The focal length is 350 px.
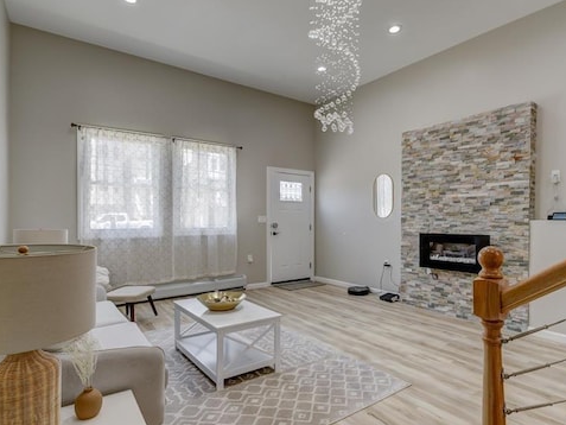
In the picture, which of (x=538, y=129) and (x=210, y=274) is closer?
(x=538, y=129)

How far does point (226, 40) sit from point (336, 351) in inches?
151

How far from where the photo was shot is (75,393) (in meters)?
1.44

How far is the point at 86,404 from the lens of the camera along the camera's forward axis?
129 centimetres

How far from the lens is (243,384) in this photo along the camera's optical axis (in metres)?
2.53

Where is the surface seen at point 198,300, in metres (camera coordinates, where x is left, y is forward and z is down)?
(0.74, 3.10, 0.79)

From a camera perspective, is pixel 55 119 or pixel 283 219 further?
pixel 283 219

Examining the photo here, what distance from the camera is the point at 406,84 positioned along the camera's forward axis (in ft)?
16.4

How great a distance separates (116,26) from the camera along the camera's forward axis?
415cm

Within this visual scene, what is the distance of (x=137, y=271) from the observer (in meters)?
4.78

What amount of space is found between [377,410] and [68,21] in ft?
16.3

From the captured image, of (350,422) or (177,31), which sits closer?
(350,422)

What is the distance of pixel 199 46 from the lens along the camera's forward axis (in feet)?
15.0

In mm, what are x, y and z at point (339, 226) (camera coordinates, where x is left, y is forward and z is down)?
(-1028, 6155, 249)

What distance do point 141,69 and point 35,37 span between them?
1.18 metres

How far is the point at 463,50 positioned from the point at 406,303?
3.37 metres

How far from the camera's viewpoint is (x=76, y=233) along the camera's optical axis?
175 inches

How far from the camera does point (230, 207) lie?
563 cm

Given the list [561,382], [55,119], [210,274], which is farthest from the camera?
[210,274]

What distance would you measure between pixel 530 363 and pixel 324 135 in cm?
482

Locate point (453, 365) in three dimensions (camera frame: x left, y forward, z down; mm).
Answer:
(-1419, 2780, 1265)

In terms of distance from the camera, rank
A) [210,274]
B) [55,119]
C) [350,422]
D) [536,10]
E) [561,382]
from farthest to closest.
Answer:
[210,274]
[55,119]
[536,10]
[561,382]
[350,422]

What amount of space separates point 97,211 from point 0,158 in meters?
1.27
